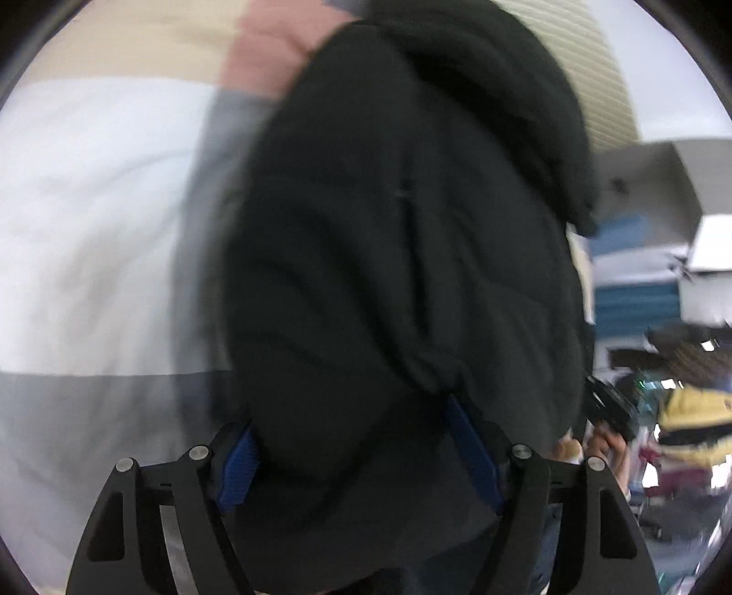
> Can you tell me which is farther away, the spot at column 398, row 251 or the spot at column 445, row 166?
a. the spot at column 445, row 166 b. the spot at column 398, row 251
a
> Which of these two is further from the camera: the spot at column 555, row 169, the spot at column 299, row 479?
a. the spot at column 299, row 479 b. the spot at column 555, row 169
b
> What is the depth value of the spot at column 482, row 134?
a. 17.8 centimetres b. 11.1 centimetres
a
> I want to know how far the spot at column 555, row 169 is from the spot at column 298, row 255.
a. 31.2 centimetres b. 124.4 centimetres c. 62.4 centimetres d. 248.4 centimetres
a
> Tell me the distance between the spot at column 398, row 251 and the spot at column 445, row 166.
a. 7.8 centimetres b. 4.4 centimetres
a
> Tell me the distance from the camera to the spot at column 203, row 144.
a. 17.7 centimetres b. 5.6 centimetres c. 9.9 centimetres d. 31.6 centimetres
c
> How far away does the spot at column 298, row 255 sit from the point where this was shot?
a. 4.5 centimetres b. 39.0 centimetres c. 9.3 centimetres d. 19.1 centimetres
c
